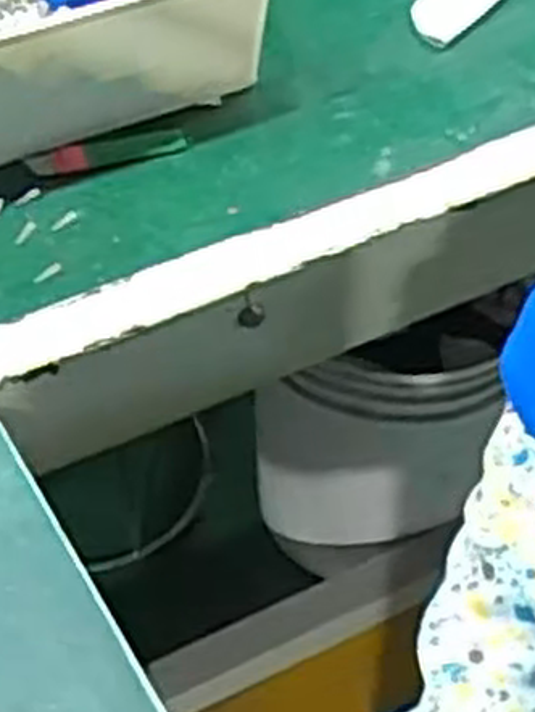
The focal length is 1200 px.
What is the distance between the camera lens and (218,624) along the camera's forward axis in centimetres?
130.5

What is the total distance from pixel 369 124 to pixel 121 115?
0.18m

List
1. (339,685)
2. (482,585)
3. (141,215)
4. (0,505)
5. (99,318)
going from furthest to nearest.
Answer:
(339,685), (141,215), (99,318), (0,505), (482,585)

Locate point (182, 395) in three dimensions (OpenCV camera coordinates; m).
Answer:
(-0.057, 0.026, 0.796)

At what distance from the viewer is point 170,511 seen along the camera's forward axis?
1.50m

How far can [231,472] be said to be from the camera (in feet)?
5.07

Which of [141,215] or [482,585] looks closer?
[482,585]

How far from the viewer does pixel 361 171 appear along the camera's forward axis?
85.9cm

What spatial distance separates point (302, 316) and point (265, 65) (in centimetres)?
23.7

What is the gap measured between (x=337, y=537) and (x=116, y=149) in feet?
2.19

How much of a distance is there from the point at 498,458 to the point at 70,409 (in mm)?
385

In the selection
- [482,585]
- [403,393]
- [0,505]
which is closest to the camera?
[482,585]

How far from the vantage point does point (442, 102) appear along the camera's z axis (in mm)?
918

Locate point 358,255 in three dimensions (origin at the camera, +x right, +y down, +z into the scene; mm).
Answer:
(59, -67, 798)

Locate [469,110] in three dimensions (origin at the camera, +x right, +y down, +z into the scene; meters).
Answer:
(0.149, -0.183, 0.906)

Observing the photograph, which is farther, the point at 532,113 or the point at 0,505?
the point at 532,113

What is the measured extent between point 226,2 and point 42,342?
0.933ft

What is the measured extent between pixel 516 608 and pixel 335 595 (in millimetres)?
980

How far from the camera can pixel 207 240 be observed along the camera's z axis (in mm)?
805

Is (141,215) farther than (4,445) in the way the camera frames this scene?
Yes

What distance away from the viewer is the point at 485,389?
1188 mm

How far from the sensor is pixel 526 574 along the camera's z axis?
0.39 metres

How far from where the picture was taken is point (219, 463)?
1.55 metres
